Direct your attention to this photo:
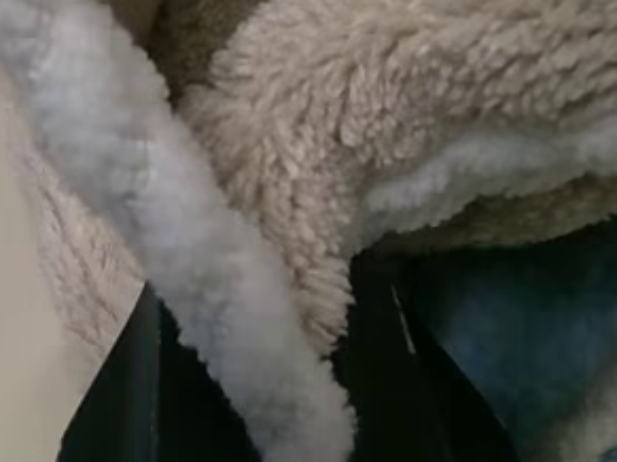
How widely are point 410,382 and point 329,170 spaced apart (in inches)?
0.68

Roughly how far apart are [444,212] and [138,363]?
1.12 inches

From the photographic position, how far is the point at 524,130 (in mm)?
66

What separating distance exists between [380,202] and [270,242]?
1.1 centimetres

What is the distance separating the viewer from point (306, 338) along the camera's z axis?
0.205ft

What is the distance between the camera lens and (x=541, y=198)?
7.9 centimetres

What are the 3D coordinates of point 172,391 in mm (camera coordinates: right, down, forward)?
(-10, 12, 62)

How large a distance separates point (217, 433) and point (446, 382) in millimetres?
18

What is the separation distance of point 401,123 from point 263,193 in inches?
0.46

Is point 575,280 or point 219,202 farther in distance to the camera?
point 575,280

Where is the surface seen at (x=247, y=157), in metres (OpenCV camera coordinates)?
(-0.005, -0.006, 0.065)

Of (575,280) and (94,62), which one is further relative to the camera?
(575,280)

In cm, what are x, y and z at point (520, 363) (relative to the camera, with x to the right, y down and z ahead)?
(2.2, 1.4, 9.2)

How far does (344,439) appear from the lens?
0.205 ft

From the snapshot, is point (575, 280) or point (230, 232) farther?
point (575, 280)

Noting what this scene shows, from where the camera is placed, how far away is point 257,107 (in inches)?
2.62

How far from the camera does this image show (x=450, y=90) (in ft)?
0.21

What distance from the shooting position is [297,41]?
0.220 feet

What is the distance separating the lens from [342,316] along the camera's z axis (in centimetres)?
6.6

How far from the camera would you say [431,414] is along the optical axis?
2.57 inches
